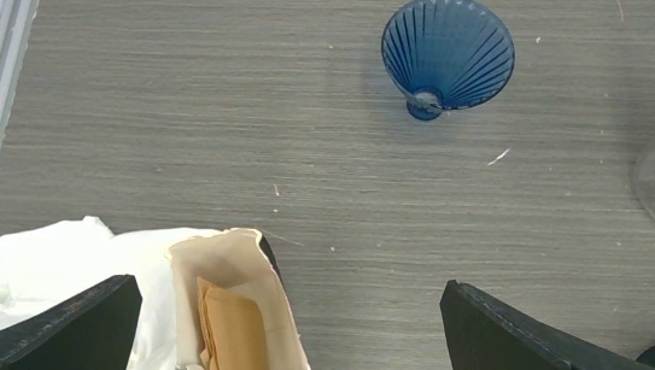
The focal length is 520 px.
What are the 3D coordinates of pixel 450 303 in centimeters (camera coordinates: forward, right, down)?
(14.2, 3.3, 3.2)

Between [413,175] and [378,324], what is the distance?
12.6 cm

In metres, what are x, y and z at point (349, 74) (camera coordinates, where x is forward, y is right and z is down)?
(0.470, 0.018, -0.096)

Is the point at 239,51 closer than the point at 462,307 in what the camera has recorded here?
No

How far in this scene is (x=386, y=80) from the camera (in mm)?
468

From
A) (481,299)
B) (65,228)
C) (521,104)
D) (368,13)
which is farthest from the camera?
(368,13)

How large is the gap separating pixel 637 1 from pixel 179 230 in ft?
1.501

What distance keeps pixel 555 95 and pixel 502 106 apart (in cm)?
4.8

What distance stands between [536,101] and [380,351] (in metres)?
0.251

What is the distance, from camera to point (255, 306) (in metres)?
0.288

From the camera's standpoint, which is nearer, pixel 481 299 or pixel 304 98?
pixel 481 299

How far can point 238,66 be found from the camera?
470 millimetres

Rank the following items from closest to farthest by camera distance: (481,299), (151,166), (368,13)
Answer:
(481,299) → (151,166) → (368,13)

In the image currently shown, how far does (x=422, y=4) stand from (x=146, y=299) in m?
0.299

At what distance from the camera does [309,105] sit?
1.500 feet

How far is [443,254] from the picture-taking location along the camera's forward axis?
0.411 metres

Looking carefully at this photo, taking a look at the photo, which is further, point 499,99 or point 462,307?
point 499,99

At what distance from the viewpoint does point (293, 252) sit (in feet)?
1.340

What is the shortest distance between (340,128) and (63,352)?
0.368 m

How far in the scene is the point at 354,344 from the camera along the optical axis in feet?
1.259

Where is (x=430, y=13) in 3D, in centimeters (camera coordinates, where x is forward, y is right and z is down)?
(41.0, 7.7, -12.8)

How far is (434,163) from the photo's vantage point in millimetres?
440

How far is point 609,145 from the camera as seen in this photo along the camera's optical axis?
0.450 metres
